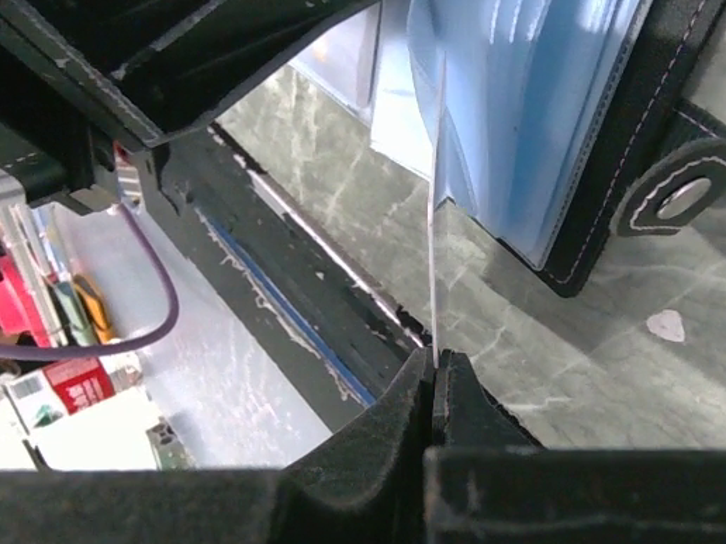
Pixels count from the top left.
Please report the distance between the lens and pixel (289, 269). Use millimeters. 315 millimeters
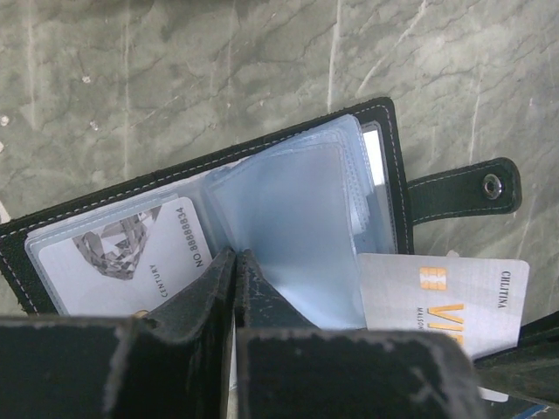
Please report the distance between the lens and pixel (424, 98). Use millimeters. 168 millimeters
